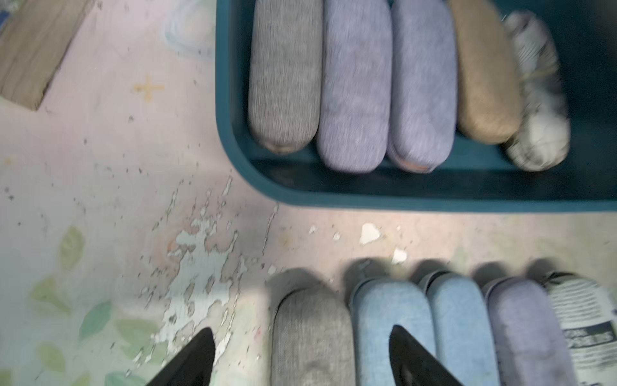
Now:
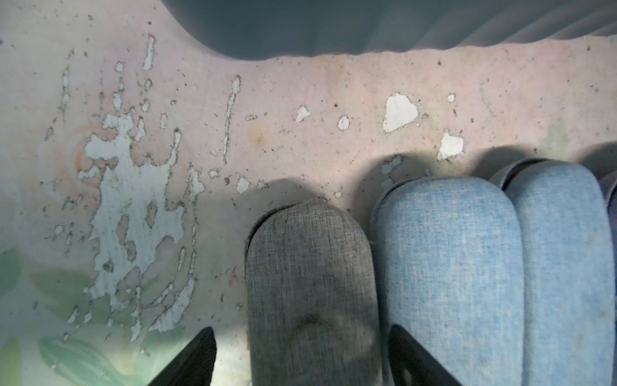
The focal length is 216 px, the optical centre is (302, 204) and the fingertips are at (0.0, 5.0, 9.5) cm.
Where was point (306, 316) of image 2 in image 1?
[311, 362]
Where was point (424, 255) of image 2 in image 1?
[382, 329]
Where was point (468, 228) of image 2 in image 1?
[403, 313]
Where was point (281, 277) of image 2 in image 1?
[298, 335]
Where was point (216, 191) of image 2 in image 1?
[255, 272]
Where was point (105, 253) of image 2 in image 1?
[172, 309]
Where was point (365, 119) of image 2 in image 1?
[349, 235]
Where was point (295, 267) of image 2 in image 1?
[307, 329]
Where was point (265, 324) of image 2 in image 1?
[285, 366]
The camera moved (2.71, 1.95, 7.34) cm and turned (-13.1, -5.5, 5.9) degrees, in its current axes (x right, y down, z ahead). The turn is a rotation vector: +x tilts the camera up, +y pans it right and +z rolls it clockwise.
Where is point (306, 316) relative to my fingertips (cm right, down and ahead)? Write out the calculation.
In image 1: (311, 362)
Lens distortion: small
Without the rotation = (311, 362) rotated by (13.1, 5.5, -5.9) degrees = (342, 295)
Shift in x = 342 - 306 = 36 px
Pixels from centre = 342 - 302 = 40 px
Depth = (focal length * move right - pixels from centre * move ahead) / shift = (216 * 2.71 - 40 * 7.34) / 36 = (585.36 - 293.6) / 36 = 291.76 / 36 = 8.1 cm
Right of the camera: about 0.2 cm
Down from the camera: about 3.9 cm
From the fingertips = (right, down, depth) - fingertips = (0.2, 3.9, 8.1) - (0.0, 5.0, 9.5) = (0.2, -1.1, -1.4) cm
Between the fingers? maybe
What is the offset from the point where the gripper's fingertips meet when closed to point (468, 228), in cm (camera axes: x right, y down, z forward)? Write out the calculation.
In image 1: (403, 313)
Lens distortion: small
Without the rotation = (403, 313) rotated by (13.1, 5.5, -5.9) degrees = (428, 249)
Shift in x = 428 - 468 = -40 px
Pixels from centre = 428 - 302 = 126 px
Depth = (focal length * move right - pixels from centre * move ahead) / shift = (216 * 2.71 - 126 * 7.34) / (-40) = (585.36 - 924.84) / (-40) = -339.48 / (-40) = 8.5 cm
Right of the camera = (x - centre x) * depth / focal length = (468 - 302) * 8.5 / 216 = 6.5 cm
Down from the camera = (y - centre y) * depth / focal length = (228 - 204) * 8.5 / 216 = 0.9 cm
From the fingertips = (right, down, depth) - fingertips = (6.5, 0.9, 8.5) - (0.0, 5.0, 9.5) = (6.5, -4.1, -1.0) cm
Between the fingers? no
